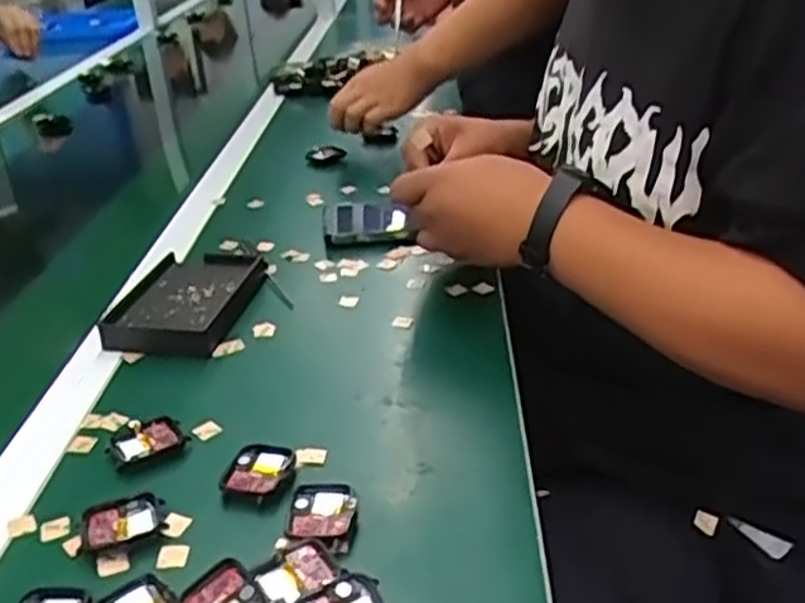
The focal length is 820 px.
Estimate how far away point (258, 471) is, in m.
0.49
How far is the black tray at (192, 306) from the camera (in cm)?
69.3
